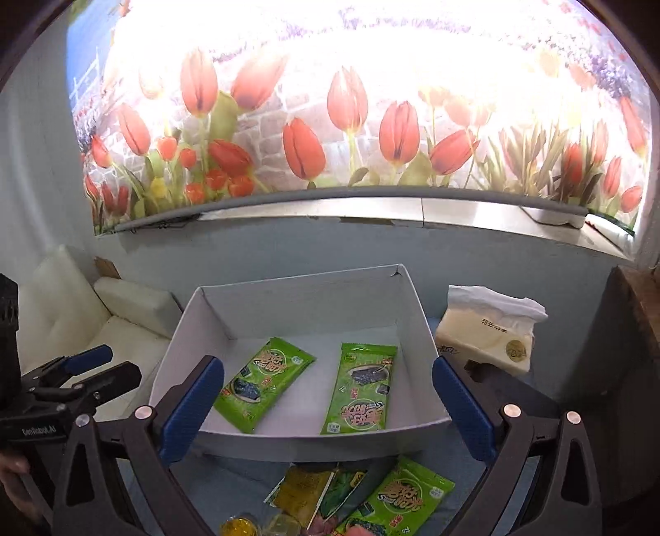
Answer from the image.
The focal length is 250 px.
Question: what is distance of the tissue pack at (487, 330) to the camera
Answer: 0.250 metres

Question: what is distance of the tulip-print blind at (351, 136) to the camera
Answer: 0.319 metres

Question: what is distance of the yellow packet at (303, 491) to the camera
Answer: 0.190 metres

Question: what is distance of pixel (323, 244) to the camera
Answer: 0.463 metres

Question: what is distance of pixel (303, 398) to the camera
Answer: 0.304 metres

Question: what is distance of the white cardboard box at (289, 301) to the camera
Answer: 0.345 metres

